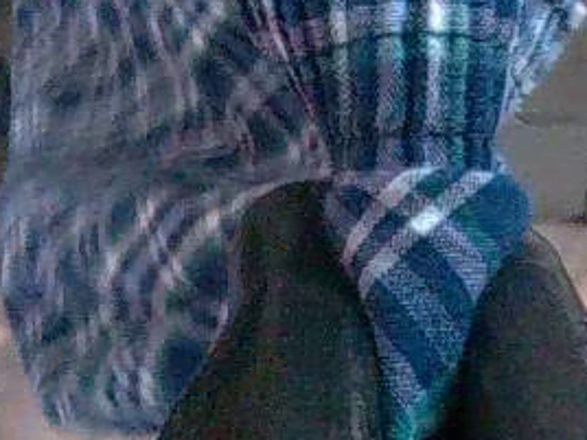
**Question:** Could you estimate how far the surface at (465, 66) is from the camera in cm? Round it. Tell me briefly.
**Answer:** In camera coordinates, the surface at (465, 66) has a depth of 7 centimeters.

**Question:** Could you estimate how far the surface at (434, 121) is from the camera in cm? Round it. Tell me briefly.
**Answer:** In camera coordinates, the surface at (434, 121) has a depth of 7 centimeters.

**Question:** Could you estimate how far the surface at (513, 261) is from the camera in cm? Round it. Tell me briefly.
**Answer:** In camera coordinates, the surface at (513, 261) has a depth of 7 centimeters.

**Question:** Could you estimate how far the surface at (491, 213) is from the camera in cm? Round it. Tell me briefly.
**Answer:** In camera coordinates, the surface at (491, 213) has a depth of 7 centimeters.

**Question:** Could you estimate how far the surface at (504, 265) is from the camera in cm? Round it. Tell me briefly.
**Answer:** In camera coordinates, the surface at (504, 265) has a depth of 7 centimeters.

